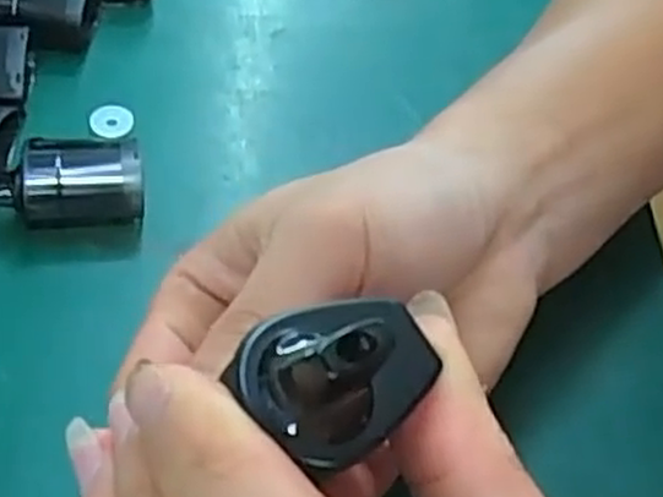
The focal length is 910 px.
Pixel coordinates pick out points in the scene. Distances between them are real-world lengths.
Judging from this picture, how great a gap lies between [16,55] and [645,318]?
24.9 cm

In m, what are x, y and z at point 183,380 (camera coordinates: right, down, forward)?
(-0.023, 0.020, 0.133)

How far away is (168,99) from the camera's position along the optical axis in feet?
1.224

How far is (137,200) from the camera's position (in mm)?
313

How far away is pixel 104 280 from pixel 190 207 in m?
0.046

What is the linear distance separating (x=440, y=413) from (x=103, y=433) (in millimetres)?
59

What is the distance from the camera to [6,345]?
28.4 cm

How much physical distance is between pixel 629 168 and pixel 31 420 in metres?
0.197

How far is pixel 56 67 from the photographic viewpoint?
379 mm

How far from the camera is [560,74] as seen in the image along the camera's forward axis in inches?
11.56

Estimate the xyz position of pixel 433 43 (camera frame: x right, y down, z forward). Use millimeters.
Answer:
(42, -90, 414)

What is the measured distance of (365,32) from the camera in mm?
420

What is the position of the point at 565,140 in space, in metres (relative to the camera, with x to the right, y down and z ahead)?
(0.065, -0.030, 0.271)

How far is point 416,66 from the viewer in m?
0.401

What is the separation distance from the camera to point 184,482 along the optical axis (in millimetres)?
124

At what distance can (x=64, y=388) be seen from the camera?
27.5cm

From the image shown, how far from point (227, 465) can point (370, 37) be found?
32.1 centimetres
